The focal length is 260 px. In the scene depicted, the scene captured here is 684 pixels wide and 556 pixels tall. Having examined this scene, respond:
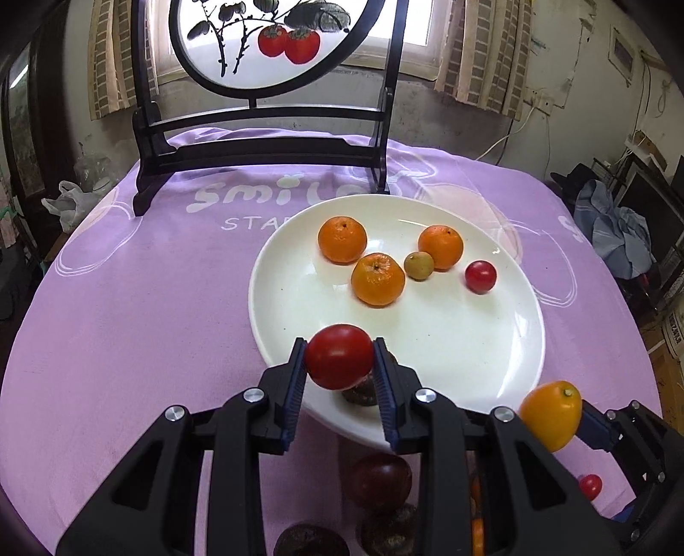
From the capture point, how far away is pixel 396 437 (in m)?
0.066

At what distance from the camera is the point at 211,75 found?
0.241m

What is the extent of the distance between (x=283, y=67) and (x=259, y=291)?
0.253m

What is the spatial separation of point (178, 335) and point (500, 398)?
0.842 feet

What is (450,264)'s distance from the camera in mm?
237

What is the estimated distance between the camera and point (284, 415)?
7.3 cm

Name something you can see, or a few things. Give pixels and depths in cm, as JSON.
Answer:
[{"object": "cherry tomato", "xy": [480, 277], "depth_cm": 22.1}, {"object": "small round fruit", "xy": [419, 265], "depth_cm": 22.6}, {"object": "stand", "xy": [261, 141], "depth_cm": 31.2}, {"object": "plate", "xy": [505, 368], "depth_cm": 17.9}]

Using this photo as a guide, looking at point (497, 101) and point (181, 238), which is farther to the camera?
point (497, 101)

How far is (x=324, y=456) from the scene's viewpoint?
14.2 cm

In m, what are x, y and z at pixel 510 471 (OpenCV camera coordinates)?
(0.042, 0.047, 0.041)

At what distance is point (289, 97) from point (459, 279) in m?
0.873

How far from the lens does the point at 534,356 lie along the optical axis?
165mm

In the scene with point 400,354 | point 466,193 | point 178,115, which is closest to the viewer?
point 400,354

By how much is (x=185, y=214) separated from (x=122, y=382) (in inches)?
8.32

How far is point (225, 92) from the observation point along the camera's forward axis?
0.256 m

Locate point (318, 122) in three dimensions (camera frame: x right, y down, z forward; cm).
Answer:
(-7.2, -58.0, 83.7)

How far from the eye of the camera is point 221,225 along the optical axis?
0.267 metres

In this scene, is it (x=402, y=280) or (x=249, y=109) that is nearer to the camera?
(x=402, y=280)
